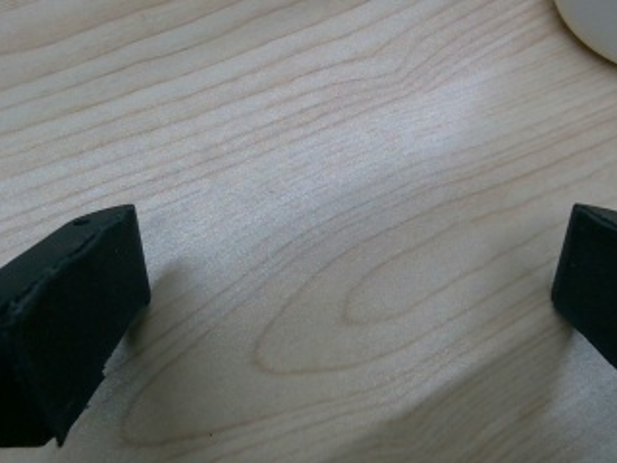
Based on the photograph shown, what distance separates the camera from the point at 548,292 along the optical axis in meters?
0.10

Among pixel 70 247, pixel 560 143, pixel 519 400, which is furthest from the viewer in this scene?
pixel 560 143

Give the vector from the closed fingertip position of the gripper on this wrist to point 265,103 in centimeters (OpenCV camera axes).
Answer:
(-2.6, -3.8, 0.6)

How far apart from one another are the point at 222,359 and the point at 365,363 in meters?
0.03

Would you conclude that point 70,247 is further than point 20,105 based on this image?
No

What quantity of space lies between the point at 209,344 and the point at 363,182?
0.05 meters

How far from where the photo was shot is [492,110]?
0.12 m

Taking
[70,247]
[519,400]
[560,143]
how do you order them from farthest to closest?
[560,143] > [519,400] > [70,247]

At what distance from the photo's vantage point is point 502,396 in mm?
88

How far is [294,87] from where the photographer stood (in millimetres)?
119

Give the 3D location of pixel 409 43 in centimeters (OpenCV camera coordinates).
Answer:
(3.1, -5.7, 12.5)

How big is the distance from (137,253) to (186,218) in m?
0.02

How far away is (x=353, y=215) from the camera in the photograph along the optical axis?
0.10 m

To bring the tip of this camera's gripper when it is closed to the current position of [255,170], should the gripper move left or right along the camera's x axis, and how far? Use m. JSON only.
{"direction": "left", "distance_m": 0.027}

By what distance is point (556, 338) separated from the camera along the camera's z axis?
0.09 meters

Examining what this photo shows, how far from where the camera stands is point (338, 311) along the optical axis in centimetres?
9.6

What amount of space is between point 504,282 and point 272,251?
5.6cm

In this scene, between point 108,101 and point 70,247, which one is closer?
point 70,247

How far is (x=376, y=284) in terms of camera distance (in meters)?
0.10

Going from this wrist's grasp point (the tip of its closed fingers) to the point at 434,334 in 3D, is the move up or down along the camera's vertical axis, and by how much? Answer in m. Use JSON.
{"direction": "down", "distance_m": 0.021}

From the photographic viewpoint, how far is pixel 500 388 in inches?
3.49

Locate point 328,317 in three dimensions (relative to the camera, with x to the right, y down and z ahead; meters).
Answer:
(0.005, 0.020, 0.095)

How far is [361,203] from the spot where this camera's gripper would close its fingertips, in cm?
1.1

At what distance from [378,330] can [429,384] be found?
0.01m

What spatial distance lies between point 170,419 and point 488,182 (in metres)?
0.09

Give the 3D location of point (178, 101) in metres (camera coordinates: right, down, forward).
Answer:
(-0.036, -0.036, 0.118)

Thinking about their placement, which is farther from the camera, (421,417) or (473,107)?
(473,107)
